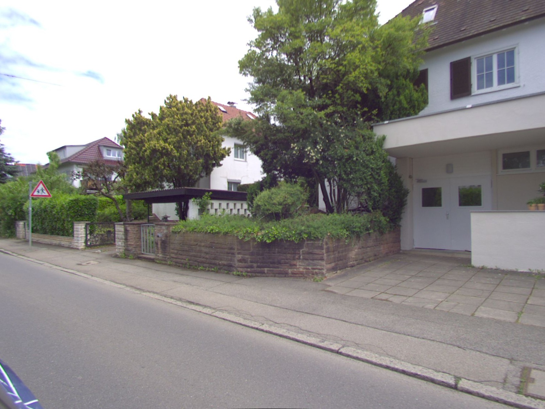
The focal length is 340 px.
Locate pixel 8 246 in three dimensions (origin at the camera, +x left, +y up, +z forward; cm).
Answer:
(1368, -210, 1760)

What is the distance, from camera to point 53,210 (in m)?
15.8

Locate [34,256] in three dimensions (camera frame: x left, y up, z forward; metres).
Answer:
(9.13, -1.94, 13.08)

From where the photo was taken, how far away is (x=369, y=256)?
8789mm

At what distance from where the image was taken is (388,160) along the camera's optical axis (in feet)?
30.5

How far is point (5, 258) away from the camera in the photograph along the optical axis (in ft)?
43.4

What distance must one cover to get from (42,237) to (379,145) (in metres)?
17.7

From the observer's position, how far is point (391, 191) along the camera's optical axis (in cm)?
939

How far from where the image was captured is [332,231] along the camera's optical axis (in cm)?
743

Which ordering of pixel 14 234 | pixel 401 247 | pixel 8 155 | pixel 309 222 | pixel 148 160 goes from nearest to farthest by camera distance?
pixel 309 222 < pixel 401 247 < pixel 148 160 < pixel 14 234 < pixel 8 155

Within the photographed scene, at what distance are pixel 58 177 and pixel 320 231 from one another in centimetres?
2454

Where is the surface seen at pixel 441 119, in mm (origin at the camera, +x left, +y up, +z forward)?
(-4137, 2018, 8312)

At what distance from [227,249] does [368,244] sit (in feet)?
12.0

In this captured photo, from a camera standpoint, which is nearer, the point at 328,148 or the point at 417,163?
the point at 328,148

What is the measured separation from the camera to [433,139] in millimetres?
8391

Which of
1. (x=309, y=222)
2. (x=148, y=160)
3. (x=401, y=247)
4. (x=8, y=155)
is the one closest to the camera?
(x=309, y=222)

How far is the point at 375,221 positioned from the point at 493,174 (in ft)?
11.6

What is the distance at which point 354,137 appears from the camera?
910 centimetres

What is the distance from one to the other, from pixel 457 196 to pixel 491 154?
1405 millimetres

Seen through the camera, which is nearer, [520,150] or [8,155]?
[520,150]

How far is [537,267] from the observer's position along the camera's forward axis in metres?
7.05

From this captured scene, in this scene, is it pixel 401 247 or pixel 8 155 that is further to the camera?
pixel 8 155

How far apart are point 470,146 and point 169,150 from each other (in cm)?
1305
